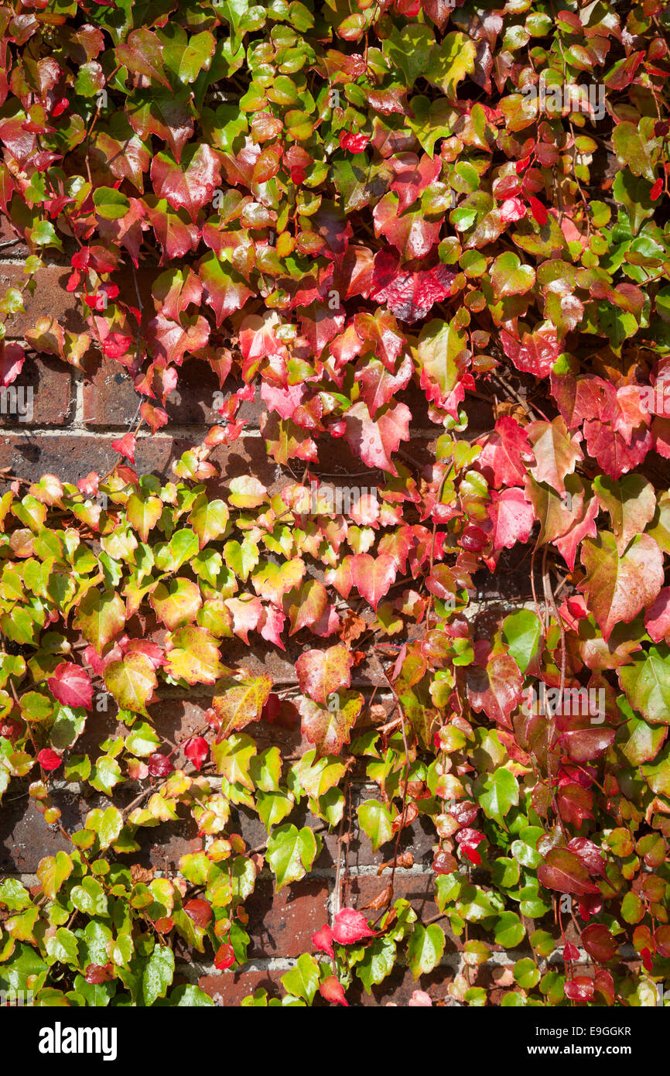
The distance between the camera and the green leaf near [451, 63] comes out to 0.61 metres.
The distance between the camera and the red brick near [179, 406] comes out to 0.67 metres.
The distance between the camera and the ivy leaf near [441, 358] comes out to 0.63 metres.
